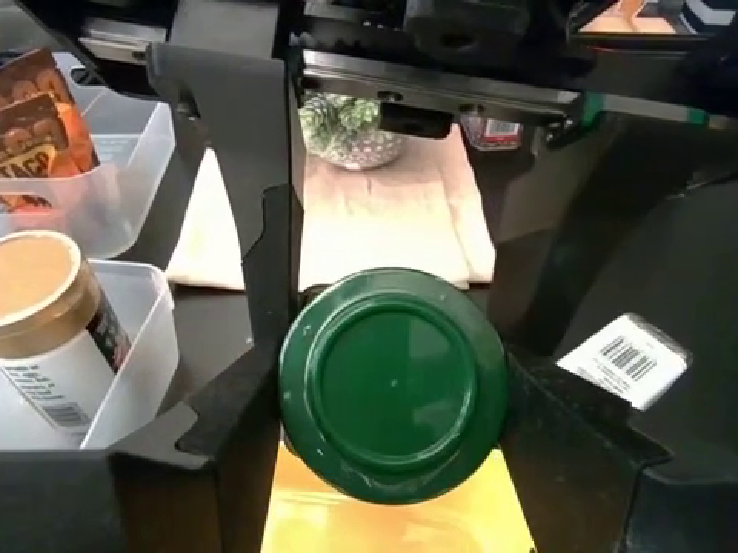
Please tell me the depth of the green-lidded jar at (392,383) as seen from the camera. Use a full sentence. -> The estimated depth of the green-lidded jar at (392,383) from the camera is 9.5 cm.
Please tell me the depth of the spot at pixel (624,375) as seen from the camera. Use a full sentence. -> The estimated depth of the spot at pixel (624,375) from the camera is 26.7 cm.
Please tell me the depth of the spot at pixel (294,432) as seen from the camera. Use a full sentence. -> The estimated depth of the spot at pixel (294,432) from the camera is 9.1 cm.
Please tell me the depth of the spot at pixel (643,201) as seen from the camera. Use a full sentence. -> The estimated depth of the spot at pixel (643,201) from the camera is 10.8 cm.
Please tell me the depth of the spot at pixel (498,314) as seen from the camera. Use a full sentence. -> The estimated depth of the spot at pixel (498,314) from the camera is 12.7 cm.
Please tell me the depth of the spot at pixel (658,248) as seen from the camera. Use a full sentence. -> The estimated depth of the spot at pixel (658,248) from the camera is 39.9 cm.
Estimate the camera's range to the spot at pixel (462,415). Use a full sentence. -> The spot at pixel (462,415) is at a depth of 9.3 cm.
